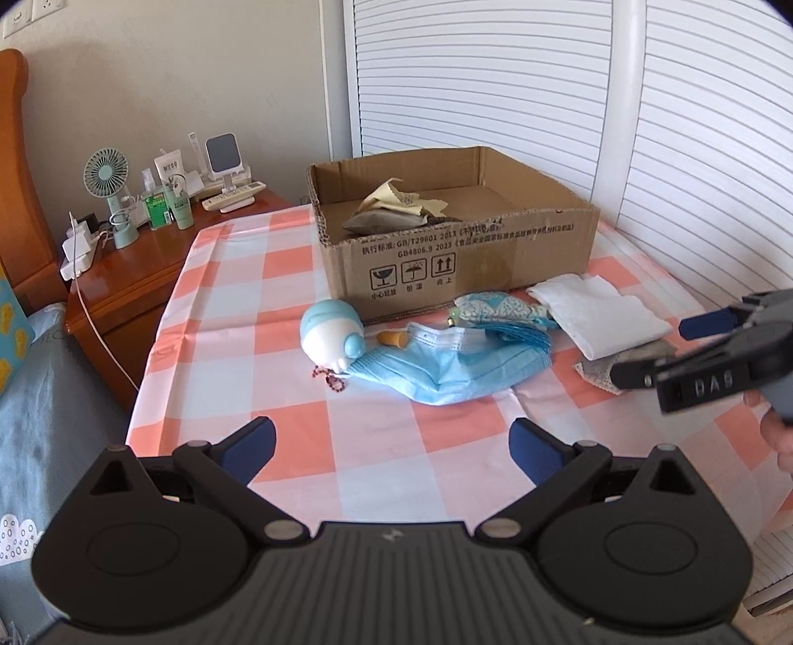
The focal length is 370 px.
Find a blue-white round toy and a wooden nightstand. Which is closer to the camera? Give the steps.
Blue-white round toy: at (331, 330), depth ≈ 24.6 cm
Wooden nightstand: at (128, 285), depth ≈ 48.6 cm
Compare the depths: 24.6 < 48.6
Closer to the camera: blue-white round toy
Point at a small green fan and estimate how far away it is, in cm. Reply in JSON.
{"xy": [105, 171], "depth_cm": 51.1}
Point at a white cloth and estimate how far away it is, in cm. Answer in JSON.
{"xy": [607, 323], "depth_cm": 25.3}
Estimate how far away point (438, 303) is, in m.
0.308
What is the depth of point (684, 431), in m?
0.200
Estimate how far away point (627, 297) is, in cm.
28.7
